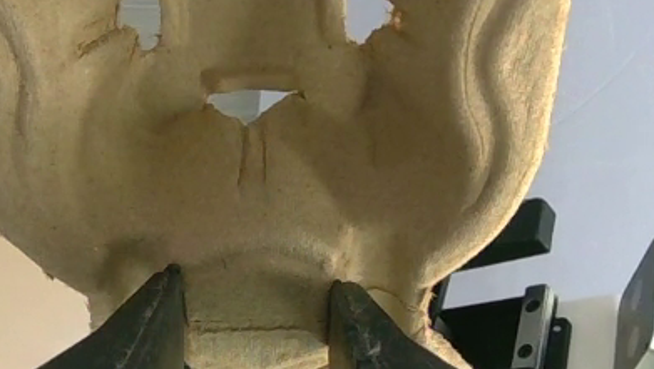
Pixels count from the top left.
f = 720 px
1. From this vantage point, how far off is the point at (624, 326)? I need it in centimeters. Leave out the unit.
24.4
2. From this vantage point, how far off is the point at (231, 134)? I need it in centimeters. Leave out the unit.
15.1
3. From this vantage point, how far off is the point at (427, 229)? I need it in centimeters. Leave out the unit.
13.8
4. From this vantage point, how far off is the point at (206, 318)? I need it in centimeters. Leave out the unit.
14.2
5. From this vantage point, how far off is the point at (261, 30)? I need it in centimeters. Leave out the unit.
14.4
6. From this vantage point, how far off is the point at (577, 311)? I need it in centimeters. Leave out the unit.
26.9
